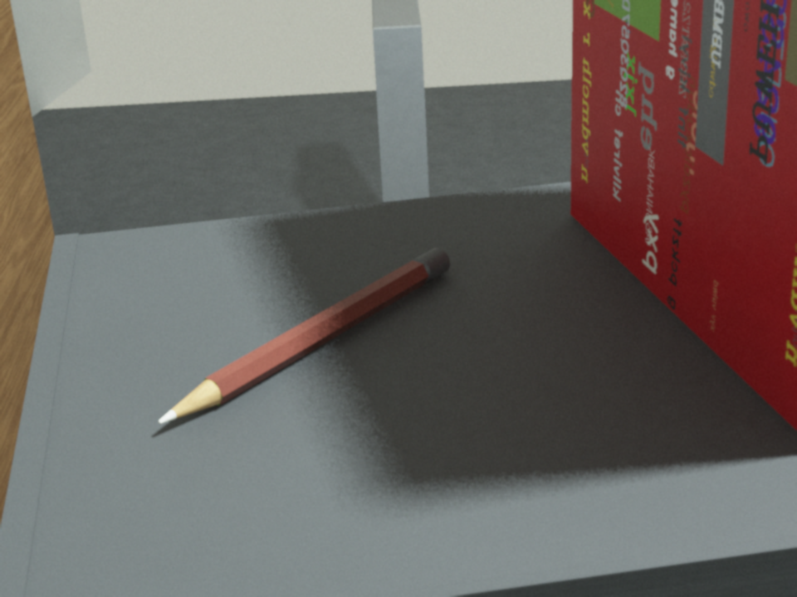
Say the depth of the pencil at <311, 334>.
[A] 39.0 centimeters [B] 19.7 centimeters
A
Which one is less deep in the scene, point <565, 152> or point <686, 507>?
[A] point <686, 507> [B] point <565, 152>
A
Give the depth of point <442, 108> relative to the camera.
[A] 316.5 centimeters [B] 484.8 centimeters [C] 742.7 centimeters [D] 206.6 centimeters
B
please estimate depth for point <671, 68>
[A] 107.1 centimeters [B] 75.5 centimeters [C] 53.3 centimeters [D] 37.6 centimeters
D
